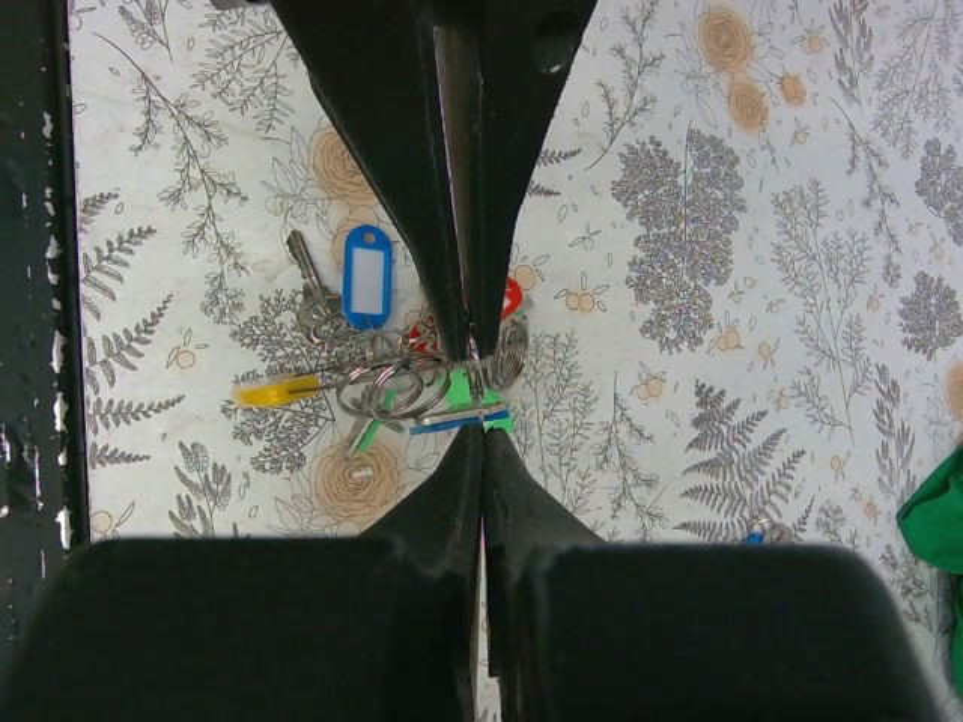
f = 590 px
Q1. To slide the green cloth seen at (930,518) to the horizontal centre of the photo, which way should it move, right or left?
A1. Left.

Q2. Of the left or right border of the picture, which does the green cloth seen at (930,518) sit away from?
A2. Left.

